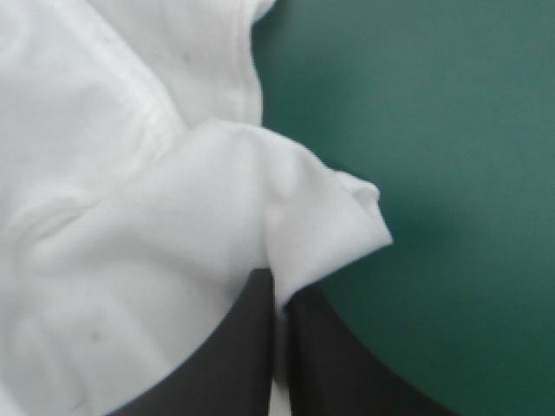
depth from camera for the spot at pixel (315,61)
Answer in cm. 12.6 centimetres, roughly.
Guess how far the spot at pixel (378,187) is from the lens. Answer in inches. Maybe 5.3 inches.
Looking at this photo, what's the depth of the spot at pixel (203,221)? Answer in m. Estimated at 0.132 metres.
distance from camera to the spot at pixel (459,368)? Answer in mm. It's about 145 millimetres away.
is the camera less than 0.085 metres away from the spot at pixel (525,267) no
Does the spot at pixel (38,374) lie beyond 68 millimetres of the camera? yes
